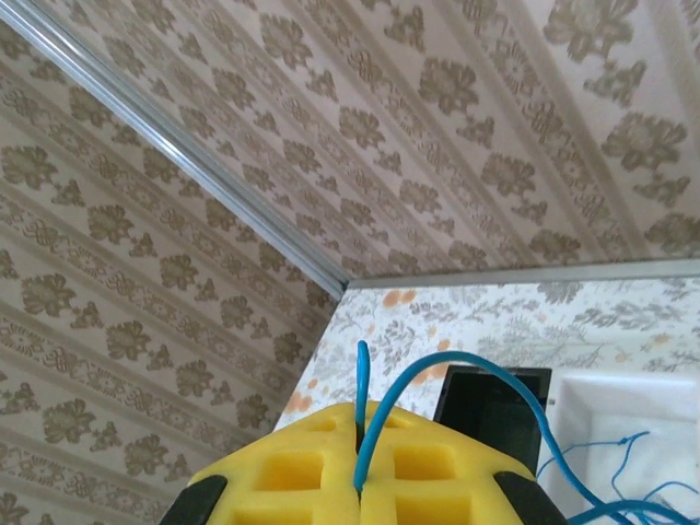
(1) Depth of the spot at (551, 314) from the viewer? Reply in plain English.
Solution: The scene depth at the spot at (551, 314) is 54 centimetres.
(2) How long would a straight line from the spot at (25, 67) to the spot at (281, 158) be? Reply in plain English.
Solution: The actual distance between the spot at (25, 67) and the spot at (281, 158) is close to 40 centimetres.
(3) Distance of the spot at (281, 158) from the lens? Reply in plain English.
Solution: The depth of the spot at (281, 158) is 69 centimetres.
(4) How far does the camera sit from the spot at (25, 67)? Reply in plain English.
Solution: The camera sees the spot at (25, 67) at a depth of 64 centimetres.
